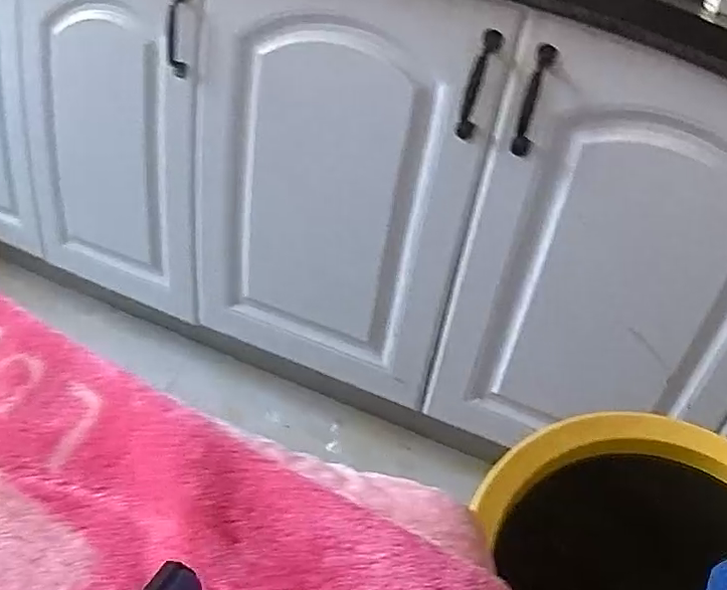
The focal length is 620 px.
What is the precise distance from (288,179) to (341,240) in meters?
0.108

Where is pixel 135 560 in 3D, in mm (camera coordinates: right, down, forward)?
(-91, 97, 211)

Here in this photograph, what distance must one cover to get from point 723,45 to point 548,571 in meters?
0.497

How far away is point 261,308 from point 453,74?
18.51 inches

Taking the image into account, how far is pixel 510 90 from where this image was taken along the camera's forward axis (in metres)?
0.618

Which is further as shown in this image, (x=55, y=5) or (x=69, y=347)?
(x=55, y=5)

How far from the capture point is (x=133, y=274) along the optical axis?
3.404ft

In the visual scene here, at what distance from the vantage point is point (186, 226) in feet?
3.025

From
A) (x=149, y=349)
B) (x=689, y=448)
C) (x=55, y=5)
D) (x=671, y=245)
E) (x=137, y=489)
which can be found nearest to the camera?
(x=137, y=489)

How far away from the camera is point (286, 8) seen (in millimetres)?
674

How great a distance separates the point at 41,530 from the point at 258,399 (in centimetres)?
83.2

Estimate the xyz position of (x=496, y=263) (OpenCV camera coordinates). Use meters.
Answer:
(0.158, -0.039, 0.734)

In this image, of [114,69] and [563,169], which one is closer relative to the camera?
[563,169]

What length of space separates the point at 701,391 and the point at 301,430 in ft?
2.035

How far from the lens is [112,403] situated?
270mm

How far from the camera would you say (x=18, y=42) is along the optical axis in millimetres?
874

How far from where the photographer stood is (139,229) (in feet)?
3.197

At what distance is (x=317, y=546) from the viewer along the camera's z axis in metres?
0.225

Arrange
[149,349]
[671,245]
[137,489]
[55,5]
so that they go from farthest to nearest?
[149,349], [55,5], [671,245], [137,489]

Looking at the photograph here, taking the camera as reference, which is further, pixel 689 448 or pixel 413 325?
pixel 413 325

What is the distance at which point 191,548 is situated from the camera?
0.696 feet

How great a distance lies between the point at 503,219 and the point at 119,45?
0.593 metres

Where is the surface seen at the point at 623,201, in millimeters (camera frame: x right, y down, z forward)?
(274, -108, 621)
